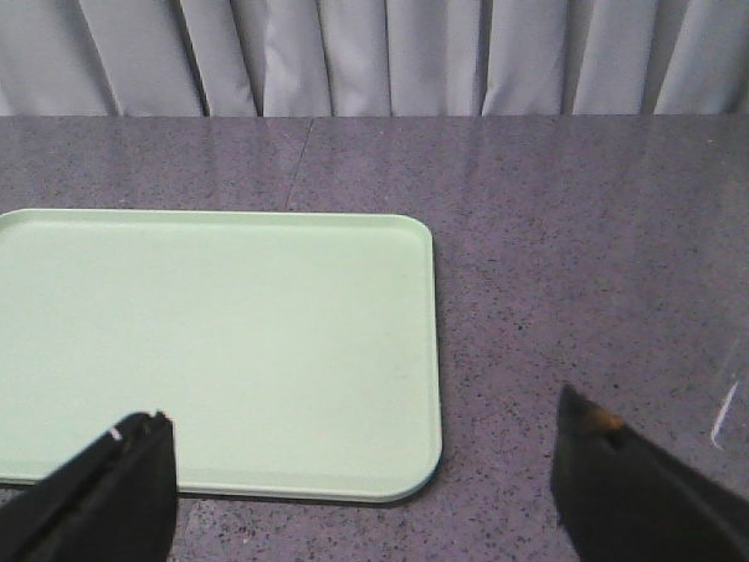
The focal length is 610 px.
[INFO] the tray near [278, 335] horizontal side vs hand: left
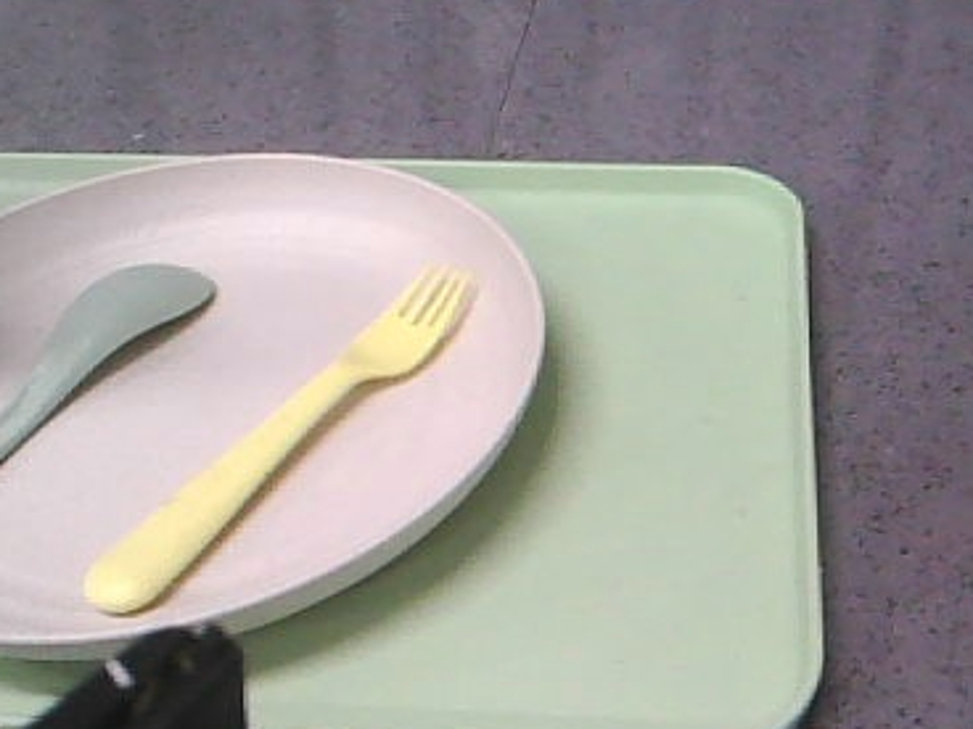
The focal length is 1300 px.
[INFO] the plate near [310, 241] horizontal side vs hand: left
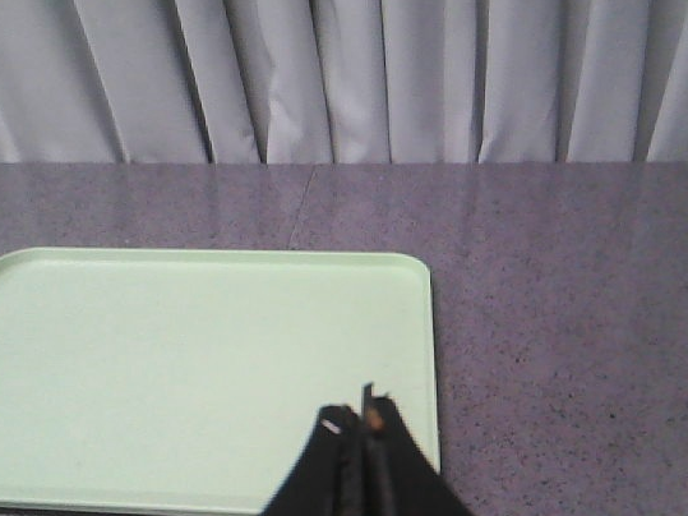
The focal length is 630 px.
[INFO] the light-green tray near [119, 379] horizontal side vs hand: left
